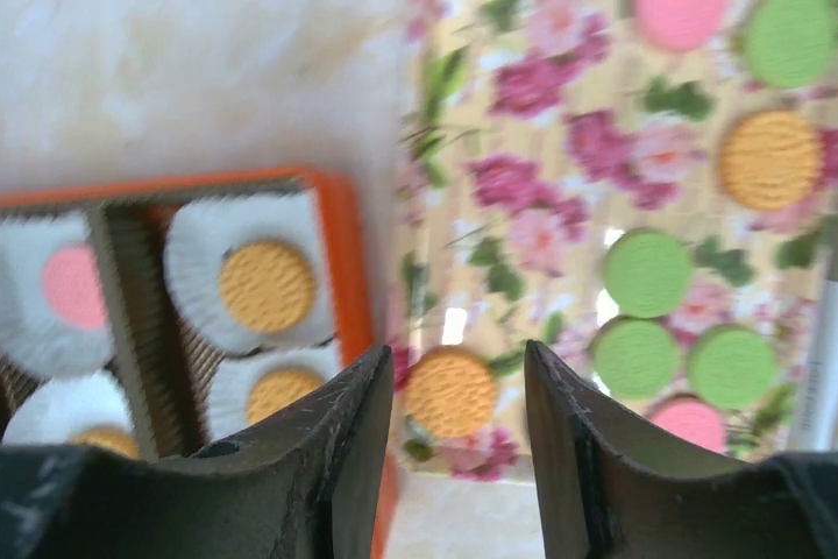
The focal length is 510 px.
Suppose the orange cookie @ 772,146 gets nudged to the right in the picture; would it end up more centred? no
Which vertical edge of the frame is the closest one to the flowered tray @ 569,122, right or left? right
